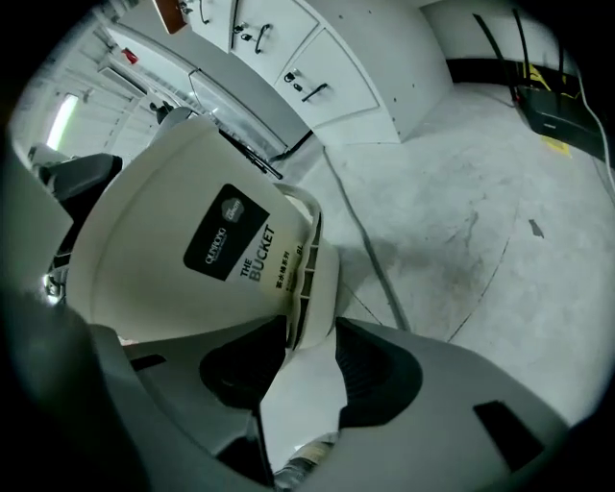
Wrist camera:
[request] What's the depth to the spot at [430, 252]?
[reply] Roughly 139 millimeters.
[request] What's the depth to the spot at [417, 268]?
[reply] Roughly 143 millimeters.
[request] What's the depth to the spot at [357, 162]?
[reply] Roughly 310 millimeters.
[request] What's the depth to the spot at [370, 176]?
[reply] Roughly 262 millimeters.
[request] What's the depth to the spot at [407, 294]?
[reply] Roughly 138 millimeters.
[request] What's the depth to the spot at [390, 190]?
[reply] Roughly 215 millimeters.
